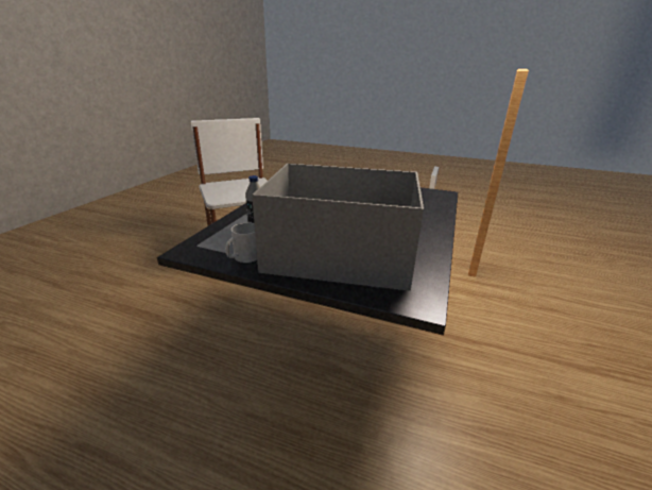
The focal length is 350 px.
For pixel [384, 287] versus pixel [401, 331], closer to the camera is pixel [384, 287].
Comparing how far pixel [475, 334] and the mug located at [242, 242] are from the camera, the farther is pixel [475, 334].
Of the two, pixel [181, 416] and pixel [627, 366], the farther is pixel [627, 366].
